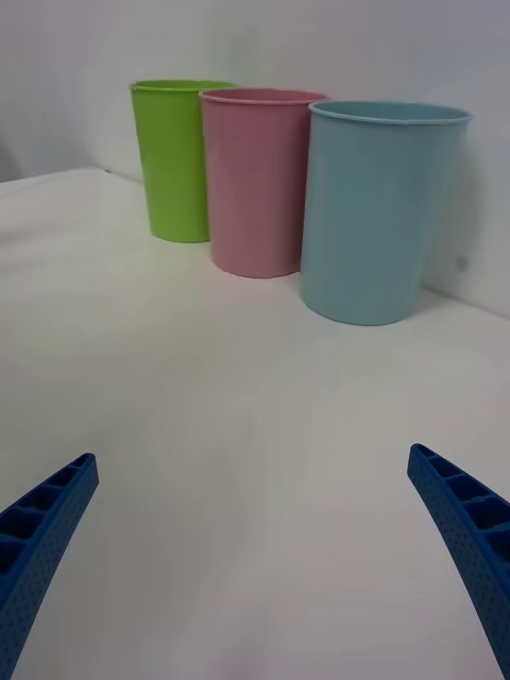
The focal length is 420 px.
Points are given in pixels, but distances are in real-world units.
[request] How far would I have to move to get from the spot at pixel [307, 546] to the spot at pixel [368, 150] in a straight line? A rough figure will do. Write numbers in words.
[reply] Thirteen inches.
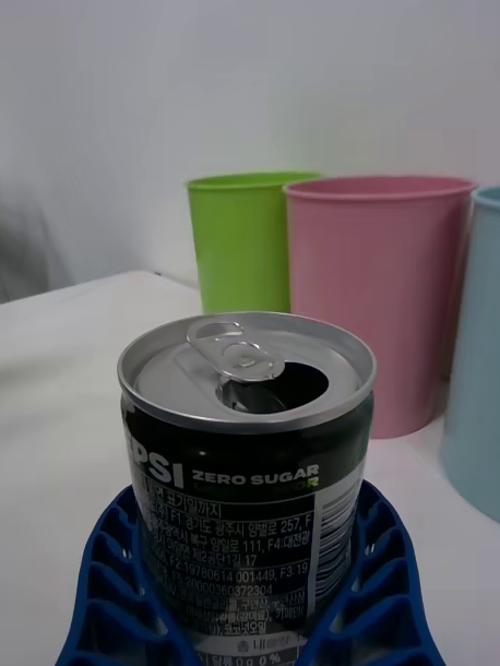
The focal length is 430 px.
[request] How far would I have to move to get from the spot at pixel [381, 109] to the spot at pixel [85, 210] in a straight line? A rough figure will do. Write numbers in words.
[reply] Thirty-five inches.
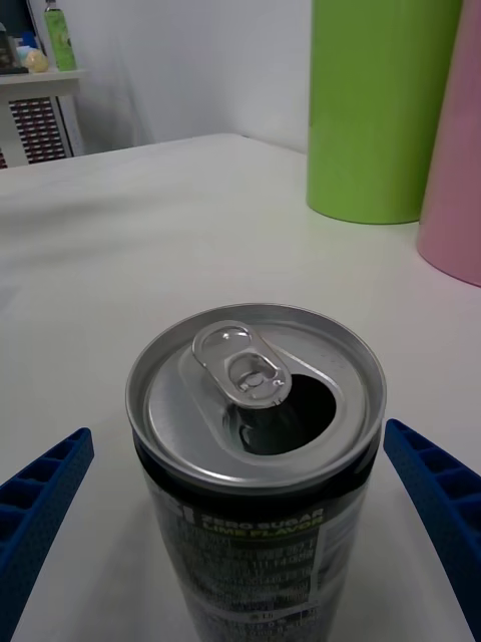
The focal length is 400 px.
[request] How far would I have to move to get from the spot at pixel [208, 58] to the spot at pixel [174, 355] in a straight line? A rough figure will do. Write numbers in words.
[reply] Thirty-six inches.
